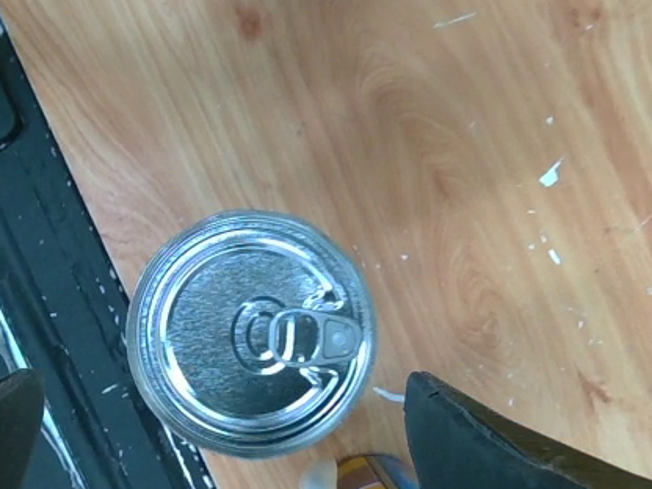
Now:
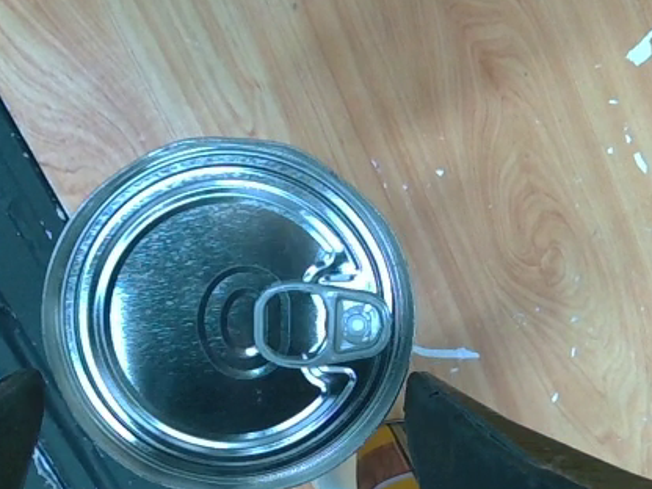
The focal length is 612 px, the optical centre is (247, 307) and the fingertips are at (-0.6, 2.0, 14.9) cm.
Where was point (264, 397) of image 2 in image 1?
[273, 388]
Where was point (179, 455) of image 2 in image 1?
[212, 427]
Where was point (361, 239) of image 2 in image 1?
[343, 280]
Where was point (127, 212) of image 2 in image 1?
[189, 255]
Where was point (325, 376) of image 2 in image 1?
[316, 375]
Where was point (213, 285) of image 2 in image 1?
[242, 308]
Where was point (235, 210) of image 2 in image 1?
[261, 258]
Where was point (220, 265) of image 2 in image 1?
[248, 294]
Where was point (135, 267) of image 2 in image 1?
[191, 293]
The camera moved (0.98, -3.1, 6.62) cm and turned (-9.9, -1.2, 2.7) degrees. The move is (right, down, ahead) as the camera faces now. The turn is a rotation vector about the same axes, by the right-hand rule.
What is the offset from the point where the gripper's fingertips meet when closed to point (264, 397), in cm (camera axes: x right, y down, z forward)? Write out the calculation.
Match in image 1: (273, 388)
Lens distortion: small
With the camera's turn undone = (273, 388) rotated by (9.9, 1.2, -2.7) degrees = (287, 280)
Parallax in y = 280 - 397 = -117 px
Pixels from centre = 280 - 307 = -27 px
Depth = (focal length · move down - pixels from centre · move ahead) / parallax = (612 · (-3.1) - (-27) · 6.62) / (-117) = (-1897.2 - (-178.74)) / (-117) = -1718.46 / (-117) = 14.7 cm
Right of the camera = (x - centre x) · depth / focal length = (264 - 247) · 14.7 / 612 = 0.4 cm
Down from the camera = (y - centre y) · depth / focal length = (397 - 307) · 14.7 / 612 = 2.2 cm
From the fingertips = (right, down, depth) - fingertips = (0.4, 2.2, 14.7) - (-0.6, 2.0, 14.9) = (1.0, 0.2, -0.2) cm
Is that point where the fingertips would close? yes
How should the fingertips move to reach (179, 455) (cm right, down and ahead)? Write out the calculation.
Match in image 1: (212, 427)
Lens distortion: small
With the camera's turn undone = (212, 427) rotated by (9.9, 1.2, -2.7) degrees = (229, 321)
Parallax in y = 321 - 455 = -134 px
Pixels from centre = 321 - 307 = 14 px
Depth = (focal length · move down - pixels from centre · move ahead) / parallax = (612 · (-3.1) - 14 · 6.62) / (-134) = (-1897.2 - 92.68) / (-134) = -1989.88 / (-134) = 14.8 cm
Right of the camera = (x - centre x) · depth / focal length = (179 - 247) · 14.8 / 612 = -1.6 cm
Down from the camera = (y - centre y) · depth / focal length = (455 - 307) · 14.8 / 612 = 3.6 cm
From the fingertips = (right, down, depth) - fingertips = (-1.6, 3.6, 14.8) - (-0.6, 2.0, 14.9) = (-1.0, 1.6, -0.1) cm
Is that point where the fingertips would close? maybe
